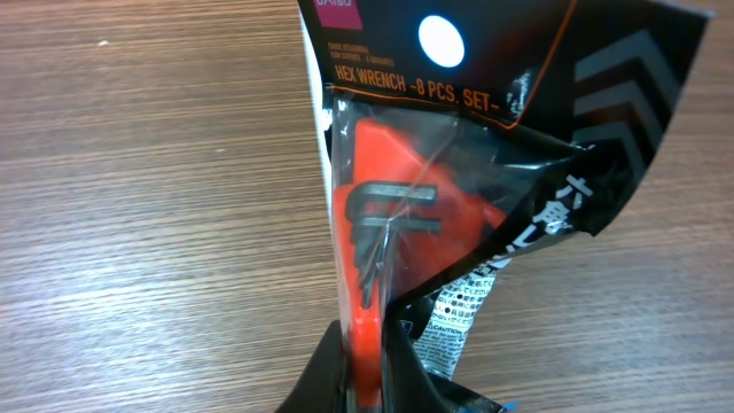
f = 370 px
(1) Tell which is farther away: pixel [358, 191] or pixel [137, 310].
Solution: pixel [137, 310]
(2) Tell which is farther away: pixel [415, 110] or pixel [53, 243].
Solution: pixel [53, 243]
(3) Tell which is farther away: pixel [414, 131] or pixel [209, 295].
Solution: pixel [209, 295]
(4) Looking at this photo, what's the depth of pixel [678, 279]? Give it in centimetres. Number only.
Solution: 19.2
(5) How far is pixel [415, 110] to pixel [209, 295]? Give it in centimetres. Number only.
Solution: 13.8
